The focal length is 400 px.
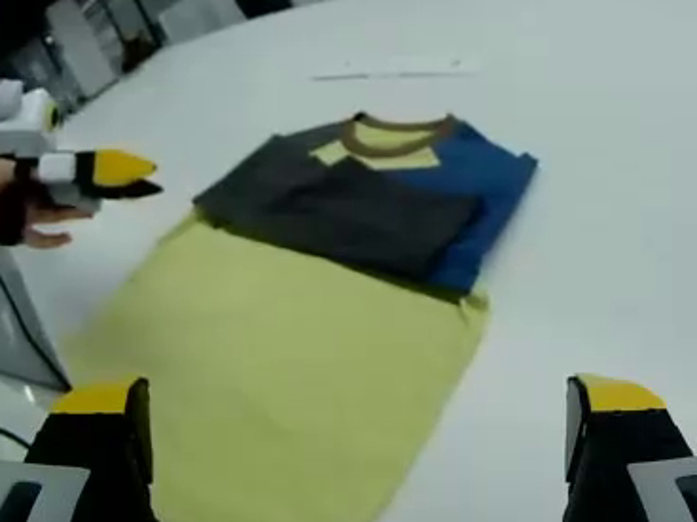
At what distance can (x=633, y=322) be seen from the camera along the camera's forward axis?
0.20 meters

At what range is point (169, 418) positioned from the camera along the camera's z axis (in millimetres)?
272

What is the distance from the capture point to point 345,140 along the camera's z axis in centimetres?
44.2

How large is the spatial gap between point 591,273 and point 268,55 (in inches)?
34.29

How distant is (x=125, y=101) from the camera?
1.21 metres

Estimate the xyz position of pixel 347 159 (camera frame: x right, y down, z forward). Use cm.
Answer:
(-0.1, -10.1, 39.2)

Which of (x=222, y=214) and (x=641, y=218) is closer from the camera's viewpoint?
(x=641, y=218)

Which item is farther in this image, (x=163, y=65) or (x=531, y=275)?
(x=163, y=65)

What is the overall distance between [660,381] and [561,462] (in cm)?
7.4

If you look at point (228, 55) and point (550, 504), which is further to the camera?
point (228, 55)

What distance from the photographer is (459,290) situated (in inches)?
10.05

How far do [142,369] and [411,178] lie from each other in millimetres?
299

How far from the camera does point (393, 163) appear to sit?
38.5cm

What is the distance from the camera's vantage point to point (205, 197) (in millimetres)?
431

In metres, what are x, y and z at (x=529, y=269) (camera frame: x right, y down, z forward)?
(0.123, 0.008, 0.257)

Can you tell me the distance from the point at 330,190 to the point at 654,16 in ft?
2.06

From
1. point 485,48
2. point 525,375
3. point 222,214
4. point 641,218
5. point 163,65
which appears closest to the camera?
point 525,375

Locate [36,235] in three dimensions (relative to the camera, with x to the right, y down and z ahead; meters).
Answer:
(-0.292, -0.013, 0.294)

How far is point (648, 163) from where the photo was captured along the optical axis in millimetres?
268

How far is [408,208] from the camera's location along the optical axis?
32.7 centimetres

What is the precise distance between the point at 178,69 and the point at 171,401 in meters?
1.27

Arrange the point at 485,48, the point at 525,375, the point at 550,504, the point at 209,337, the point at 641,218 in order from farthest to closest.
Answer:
the point at 485,48
the point at 209,337
the point at 641,218
the point at 525,375
the point at 550,504

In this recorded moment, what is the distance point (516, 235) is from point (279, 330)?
190 millimetres
